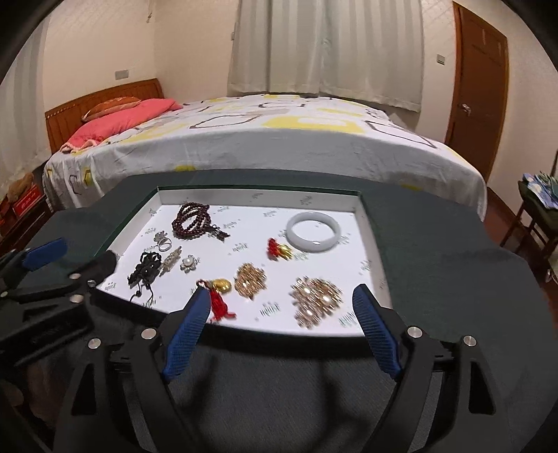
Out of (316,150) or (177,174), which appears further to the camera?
(177,174)

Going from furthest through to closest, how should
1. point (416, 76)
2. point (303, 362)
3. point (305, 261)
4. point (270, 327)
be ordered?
point (416, 76)
point (305, 261)
point (270, 327)
point (303, 362)

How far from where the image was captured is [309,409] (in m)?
0.118

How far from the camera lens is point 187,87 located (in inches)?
62.12

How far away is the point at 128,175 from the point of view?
0.544 metres

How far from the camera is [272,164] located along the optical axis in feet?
1.548

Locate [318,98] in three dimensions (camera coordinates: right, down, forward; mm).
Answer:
(293, -1092, 1456)

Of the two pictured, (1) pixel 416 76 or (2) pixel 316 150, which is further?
(1) pixel 416 76

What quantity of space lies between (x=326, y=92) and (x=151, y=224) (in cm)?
171.1

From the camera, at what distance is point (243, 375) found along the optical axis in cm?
14.0

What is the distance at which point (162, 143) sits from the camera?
1.649 feet

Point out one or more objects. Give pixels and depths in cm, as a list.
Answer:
- dark green cloth table [435, 244]: 25.6 cm

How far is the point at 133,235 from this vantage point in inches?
10.27

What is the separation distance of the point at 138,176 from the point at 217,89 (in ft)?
5.243

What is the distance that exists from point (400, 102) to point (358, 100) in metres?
0.368

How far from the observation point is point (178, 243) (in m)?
0.255

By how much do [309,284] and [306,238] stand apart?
2.98 inches

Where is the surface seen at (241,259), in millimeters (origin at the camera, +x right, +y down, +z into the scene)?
(-45, 29, 236)
